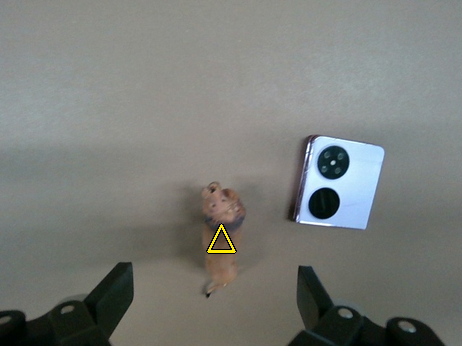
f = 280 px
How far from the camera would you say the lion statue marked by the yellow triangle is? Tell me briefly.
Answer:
Close to 21.0 centimetres.
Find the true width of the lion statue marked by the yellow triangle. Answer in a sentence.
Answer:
That'd be about 3.1 centimetres.
